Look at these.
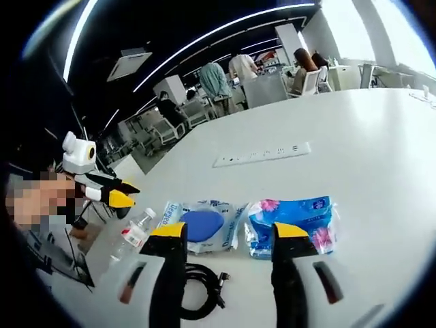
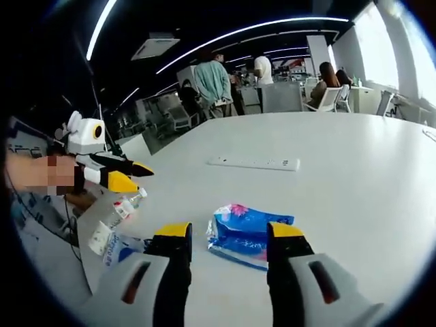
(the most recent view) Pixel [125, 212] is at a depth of 0.317 m.
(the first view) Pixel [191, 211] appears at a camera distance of 0.309 m.
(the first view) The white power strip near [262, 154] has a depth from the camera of 0.410 m.
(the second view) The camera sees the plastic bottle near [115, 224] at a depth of 0.301 m.
